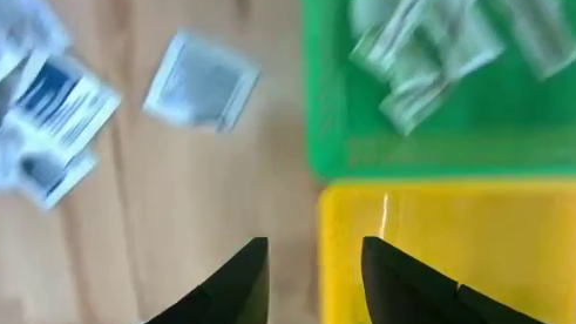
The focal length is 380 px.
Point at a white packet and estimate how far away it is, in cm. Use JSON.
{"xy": [204, 79], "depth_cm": 20.9}
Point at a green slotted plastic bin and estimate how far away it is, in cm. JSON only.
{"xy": [575, 123], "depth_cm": 19.4}
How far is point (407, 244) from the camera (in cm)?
22.7
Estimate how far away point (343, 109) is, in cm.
20.3
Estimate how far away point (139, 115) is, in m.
0.220
